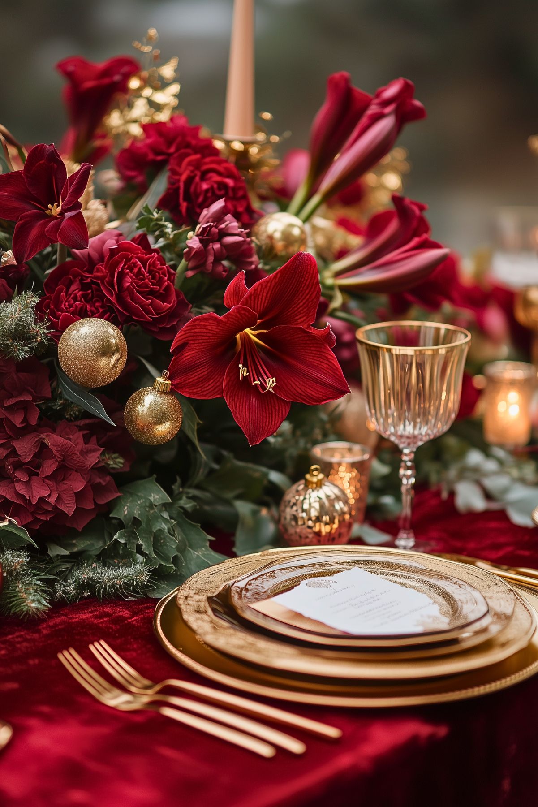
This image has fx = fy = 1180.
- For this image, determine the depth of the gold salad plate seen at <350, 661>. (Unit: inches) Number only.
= 30.0
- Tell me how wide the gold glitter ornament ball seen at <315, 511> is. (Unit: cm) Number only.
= 5.9
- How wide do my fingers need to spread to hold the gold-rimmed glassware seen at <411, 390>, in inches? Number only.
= 3.2
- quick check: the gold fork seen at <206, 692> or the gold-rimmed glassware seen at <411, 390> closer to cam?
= gold fork
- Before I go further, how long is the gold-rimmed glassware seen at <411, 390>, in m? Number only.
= 0.193
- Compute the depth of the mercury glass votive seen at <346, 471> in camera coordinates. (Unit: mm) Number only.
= 1050
